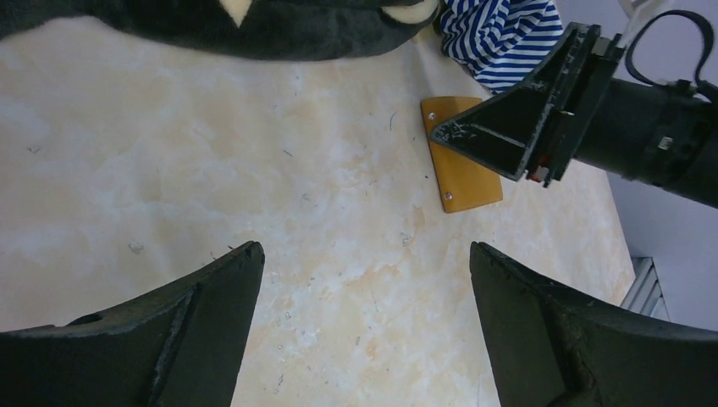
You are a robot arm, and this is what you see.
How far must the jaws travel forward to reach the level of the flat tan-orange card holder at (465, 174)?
about 157 millimeters
